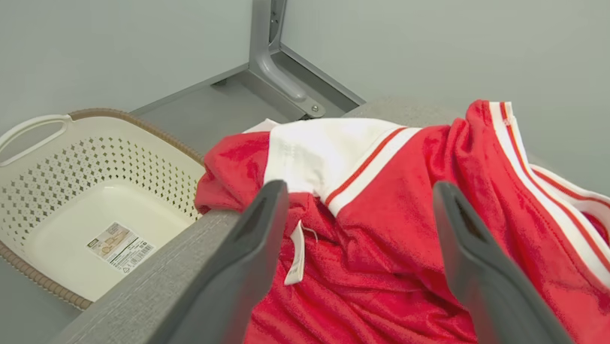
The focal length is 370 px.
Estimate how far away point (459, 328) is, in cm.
20.0
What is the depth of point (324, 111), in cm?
84.1
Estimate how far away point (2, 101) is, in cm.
45.8
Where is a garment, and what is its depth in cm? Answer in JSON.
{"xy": [386, 274], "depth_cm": 21.0}
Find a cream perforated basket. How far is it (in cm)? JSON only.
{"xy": [78, 191], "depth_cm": 59.3}
